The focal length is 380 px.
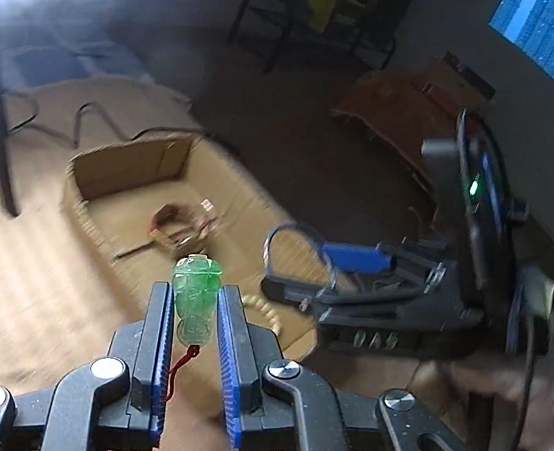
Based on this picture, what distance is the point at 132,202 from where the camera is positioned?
389 mm

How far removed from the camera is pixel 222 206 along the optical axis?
17.01 inches

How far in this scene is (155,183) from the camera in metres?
0.428

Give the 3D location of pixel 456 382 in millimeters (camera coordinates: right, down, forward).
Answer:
(107, 89, 188)

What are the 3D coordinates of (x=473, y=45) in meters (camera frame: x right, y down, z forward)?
(1.685, -1.370, 2.551)

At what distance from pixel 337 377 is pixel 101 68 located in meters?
0.612

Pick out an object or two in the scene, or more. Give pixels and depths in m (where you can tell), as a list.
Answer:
- box [79,203]
- green jade pendant [197,298]: 0.118 m

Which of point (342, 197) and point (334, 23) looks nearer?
point (342, 197)

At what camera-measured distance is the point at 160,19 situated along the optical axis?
1645 mm

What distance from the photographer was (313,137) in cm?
152.1

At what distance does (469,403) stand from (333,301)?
0.117 metres

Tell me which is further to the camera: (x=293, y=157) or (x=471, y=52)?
(x=471, y=52)

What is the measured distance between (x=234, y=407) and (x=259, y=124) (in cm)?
137.7

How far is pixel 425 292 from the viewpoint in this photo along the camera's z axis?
0.193 metres

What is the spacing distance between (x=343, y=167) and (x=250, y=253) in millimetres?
1109

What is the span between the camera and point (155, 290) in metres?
0.113

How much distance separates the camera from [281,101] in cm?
162.7

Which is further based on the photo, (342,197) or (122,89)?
(342,197)
